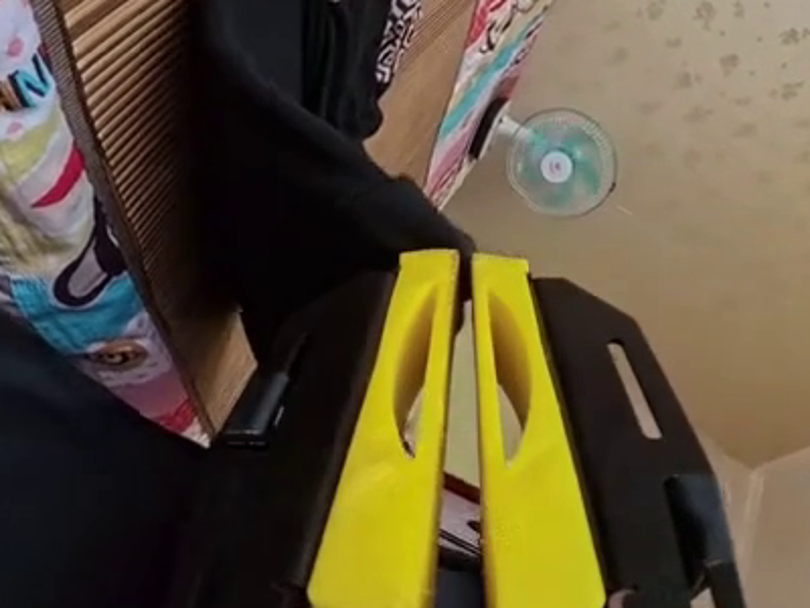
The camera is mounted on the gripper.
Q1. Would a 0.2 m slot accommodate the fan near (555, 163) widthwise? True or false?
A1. false

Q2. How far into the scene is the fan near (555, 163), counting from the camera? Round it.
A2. 1.82 m

